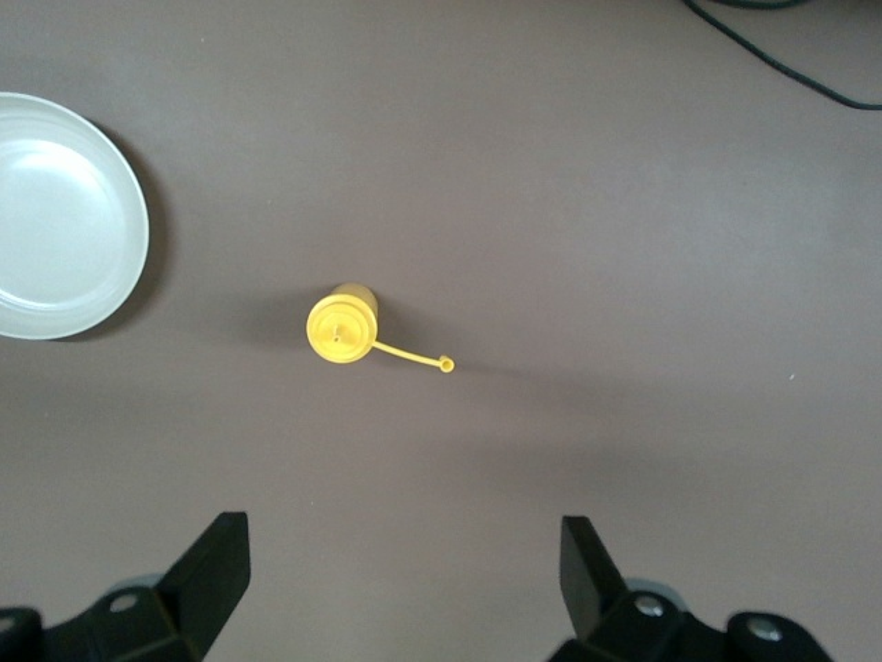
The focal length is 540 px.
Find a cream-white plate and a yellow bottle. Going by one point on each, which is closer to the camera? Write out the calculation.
Cream-white plate: at (75, 228), depth ≈ 45.9 cm
Yellow bottle: at (341, 324), depth ≈ 35.0 cm
Compare the depths: 35.0 < 45.9
Closer to the camera: yellow bottle
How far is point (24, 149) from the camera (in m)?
0.443
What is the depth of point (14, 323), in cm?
45.8
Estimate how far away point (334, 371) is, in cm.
50.7
